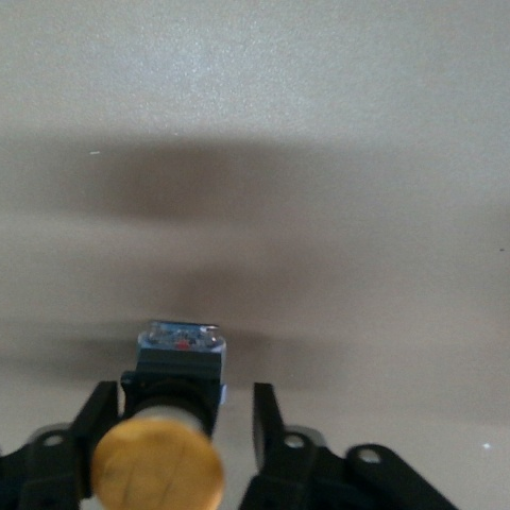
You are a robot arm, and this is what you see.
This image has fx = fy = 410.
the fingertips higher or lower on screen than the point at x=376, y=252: lower
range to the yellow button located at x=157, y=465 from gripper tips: 5.6 cm
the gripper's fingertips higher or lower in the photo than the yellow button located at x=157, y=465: higher
